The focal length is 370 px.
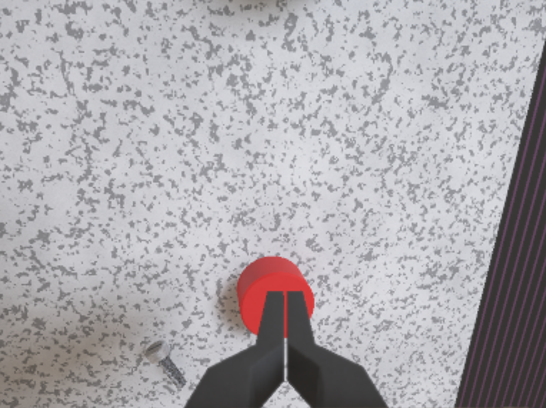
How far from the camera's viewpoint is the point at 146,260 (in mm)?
233

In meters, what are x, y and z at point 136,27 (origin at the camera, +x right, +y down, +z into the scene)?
(-0.069, -0.088, 0.209)

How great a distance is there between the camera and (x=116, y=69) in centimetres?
21.1

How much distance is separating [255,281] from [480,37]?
0.201 meters

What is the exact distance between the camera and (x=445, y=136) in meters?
0.247

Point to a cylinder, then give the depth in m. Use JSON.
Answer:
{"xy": [265, 280], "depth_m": 0.215}

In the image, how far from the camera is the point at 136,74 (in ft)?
0.697

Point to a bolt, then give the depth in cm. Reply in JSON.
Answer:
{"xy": [169, 365], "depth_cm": 23.8}

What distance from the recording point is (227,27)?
21.5 centimetres

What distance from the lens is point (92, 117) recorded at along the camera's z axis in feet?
0.699

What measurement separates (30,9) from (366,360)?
0.296 meters

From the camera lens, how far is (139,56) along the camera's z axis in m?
0.211

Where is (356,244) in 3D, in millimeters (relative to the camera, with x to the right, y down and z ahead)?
(57, 30, 253)

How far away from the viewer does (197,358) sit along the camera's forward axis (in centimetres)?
25.2
